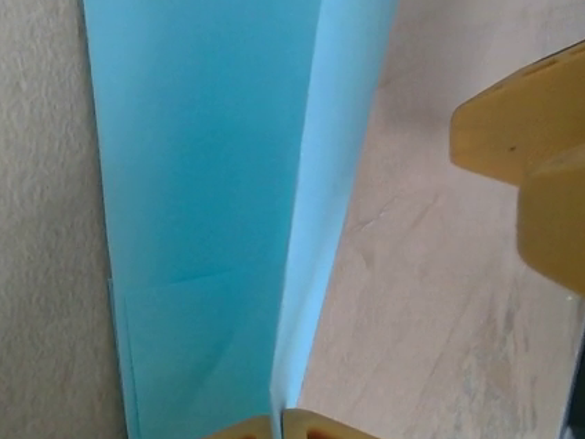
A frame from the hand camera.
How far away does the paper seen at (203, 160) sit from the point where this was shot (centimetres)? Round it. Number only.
10
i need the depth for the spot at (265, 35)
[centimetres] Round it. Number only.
11
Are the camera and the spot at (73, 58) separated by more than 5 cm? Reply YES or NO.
YES
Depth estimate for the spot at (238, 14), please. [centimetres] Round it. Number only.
11
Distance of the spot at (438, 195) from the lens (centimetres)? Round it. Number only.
19
